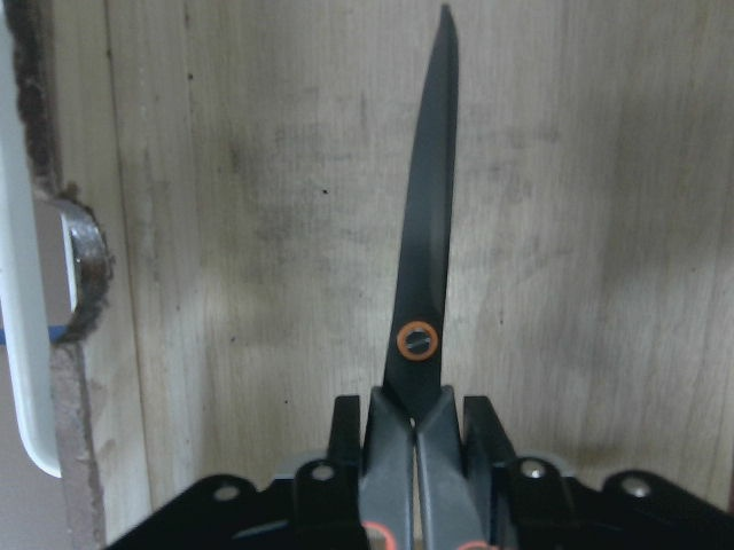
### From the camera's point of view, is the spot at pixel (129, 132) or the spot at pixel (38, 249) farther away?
That would be the spot at pixel (38, 249).

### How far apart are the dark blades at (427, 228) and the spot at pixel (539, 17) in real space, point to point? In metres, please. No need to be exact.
My estimate is 0.10 m.

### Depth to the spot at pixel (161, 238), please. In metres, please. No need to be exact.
0.18 m, roughly.

